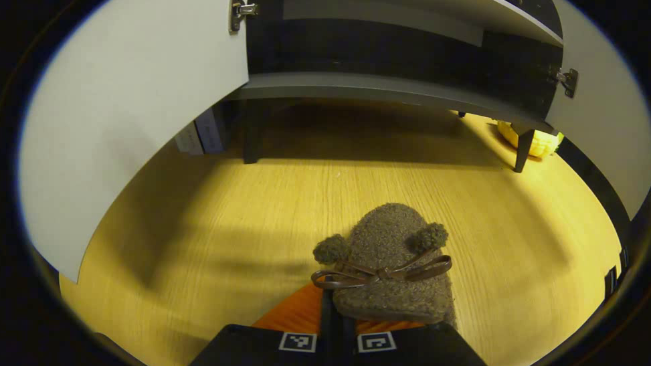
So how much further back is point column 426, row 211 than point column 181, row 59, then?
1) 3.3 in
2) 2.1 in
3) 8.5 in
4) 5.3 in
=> 4
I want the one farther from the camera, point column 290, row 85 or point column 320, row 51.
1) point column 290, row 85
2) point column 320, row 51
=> 2
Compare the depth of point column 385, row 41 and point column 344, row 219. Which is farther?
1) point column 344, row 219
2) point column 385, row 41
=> 2
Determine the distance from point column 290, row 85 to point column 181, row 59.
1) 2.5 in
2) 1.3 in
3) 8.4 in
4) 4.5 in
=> 4
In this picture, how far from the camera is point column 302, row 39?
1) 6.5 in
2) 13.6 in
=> 2
